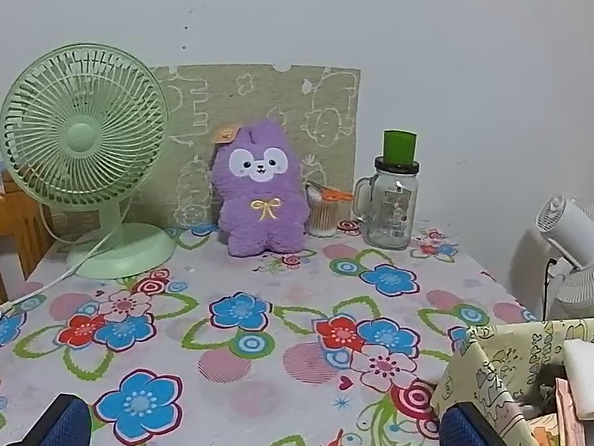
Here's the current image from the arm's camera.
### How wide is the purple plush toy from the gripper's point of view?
0.128 m

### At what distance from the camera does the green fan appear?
0.438 m

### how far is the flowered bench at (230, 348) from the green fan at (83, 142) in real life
0.288 m

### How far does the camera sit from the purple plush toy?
0.614 m

